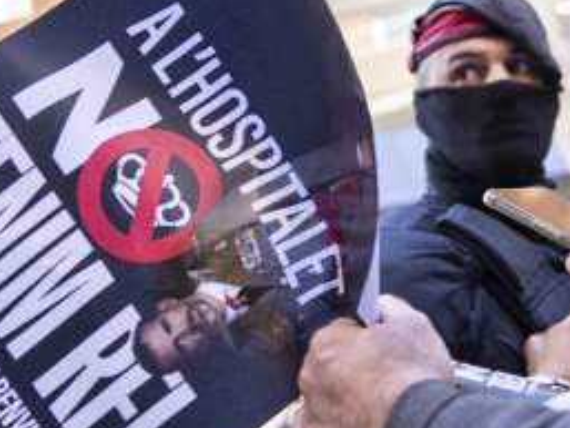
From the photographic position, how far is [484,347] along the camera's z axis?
2.65m

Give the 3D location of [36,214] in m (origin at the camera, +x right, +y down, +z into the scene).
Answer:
(-0.23, 0.00, 1.64)

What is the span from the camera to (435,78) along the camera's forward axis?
3.16 meters

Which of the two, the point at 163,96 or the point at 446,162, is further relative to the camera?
the point at 446,162

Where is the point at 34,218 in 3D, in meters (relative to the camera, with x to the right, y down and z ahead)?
(-0.23, 0.00, 1.64)

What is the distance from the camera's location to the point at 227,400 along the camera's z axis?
1622 mm

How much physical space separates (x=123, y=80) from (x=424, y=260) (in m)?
1.19

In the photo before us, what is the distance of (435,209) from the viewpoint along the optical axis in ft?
9.86

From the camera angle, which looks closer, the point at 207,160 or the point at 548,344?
the point at 207,160

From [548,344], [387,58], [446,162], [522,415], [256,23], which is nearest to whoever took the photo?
[522,415]

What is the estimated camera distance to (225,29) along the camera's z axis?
5.07ft

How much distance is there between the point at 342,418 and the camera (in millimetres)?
1362

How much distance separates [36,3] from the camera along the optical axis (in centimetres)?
2086

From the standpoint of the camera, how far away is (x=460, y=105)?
3.09 meters

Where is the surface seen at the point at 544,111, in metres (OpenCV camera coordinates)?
(0.48, -0.19, 3.16)

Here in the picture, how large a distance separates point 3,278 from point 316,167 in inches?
12.9

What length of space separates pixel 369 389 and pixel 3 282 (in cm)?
46

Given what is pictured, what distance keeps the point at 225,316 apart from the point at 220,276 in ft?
0.14

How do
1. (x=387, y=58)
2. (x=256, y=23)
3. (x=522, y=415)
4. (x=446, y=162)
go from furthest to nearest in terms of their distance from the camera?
(x=387, y=58) → (x=446, y=162) → (x=256, y=23) → (x=522, y=415)

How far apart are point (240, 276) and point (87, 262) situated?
151 mm

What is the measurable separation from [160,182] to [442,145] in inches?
62.6

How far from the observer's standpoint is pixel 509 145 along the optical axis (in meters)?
3.10

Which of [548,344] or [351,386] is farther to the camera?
[548,344]
